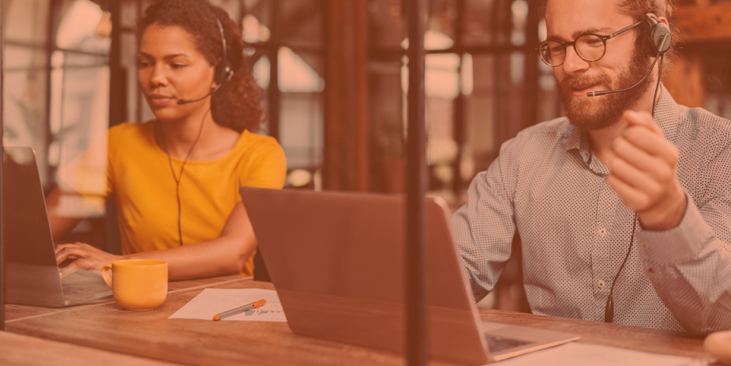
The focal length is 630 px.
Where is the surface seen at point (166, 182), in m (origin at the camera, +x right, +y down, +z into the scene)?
(-0.64, 0.00, 2.04)

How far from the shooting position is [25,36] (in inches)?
84.9

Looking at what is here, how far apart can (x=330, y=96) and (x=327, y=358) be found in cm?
505

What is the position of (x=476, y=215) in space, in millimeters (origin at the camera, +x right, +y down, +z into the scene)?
(285, 83, 1628)

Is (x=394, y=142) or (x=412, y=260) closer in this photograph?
(x=412, y=260)

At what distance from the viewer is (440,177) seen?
595 cm

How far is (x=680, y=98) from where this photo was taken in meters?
3.64

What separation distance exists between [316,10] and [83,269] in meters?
4.71

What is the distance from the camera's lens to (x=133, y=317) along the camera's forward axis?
1146 mm

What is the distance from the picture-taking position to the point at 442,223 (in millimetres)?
737

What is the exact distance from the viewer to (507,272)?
5.54 m

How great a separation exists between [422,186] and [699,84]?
3618 mm

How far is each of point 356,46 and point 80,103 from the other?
357 centimetres

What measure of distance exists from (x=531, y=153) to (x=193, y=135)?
3.55ft

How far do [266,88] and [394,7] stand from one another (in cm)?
161

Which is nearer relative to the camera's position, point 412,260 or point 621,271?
point 412,260

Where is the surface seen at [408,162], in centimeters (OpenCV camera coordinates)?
(4, -2, 63)

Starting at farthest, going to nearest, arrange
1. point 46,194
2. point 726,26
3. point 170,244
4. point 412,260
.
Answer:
1. point 726,26
2. point 170,244
3. point 46,194
4. point 412,260

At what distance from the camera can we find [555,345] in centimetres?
93

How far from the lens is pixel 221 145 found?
2101mm

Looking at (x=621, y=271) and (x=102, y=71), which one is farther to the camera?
(x=102, y=71)

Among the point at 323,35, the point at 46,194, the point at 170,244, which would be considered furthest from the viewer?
the point at 323,35

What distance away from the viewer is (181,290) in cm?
142
